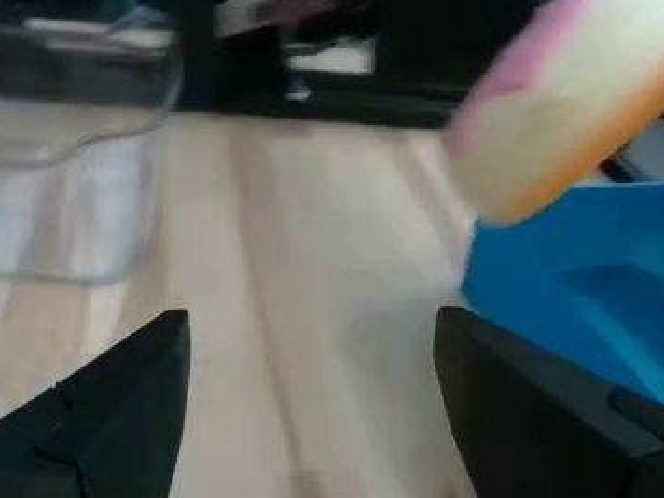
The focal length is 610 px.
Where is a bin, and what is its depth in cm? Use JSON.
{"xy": [663, 318], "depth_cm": 41.2}
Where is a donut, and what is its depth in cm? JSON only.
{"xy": [608, 58], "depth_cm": 12.8}
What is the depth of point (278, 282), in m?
0.379
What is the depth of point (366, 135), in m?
0.553
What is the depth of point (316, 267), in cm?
39.6
